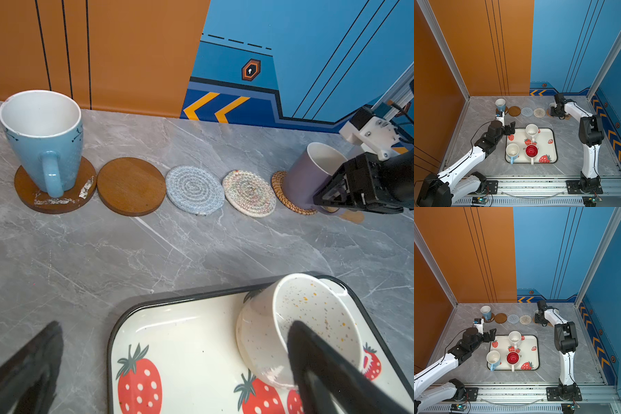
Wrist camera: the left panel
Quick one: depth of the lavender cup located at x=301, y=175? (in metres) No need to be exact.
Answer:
The lavender cup located at x=301, y=175 sits about 0.43 metres away.
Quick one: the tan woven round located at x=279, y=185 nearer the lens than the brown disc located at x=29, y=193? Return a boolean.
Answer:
False
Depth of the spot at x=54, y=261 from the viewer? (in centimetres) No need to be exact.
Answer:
I'd say 26 centimetres.
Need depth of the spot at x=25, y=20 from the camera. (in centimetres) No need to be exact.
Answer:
The depth is 33 centimetres.
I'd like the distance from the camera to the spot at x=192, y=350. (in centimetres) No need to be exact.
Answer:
Its depth is about 26 centimetres.
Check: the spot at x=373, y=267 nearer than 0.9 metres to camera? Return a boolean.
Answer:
True
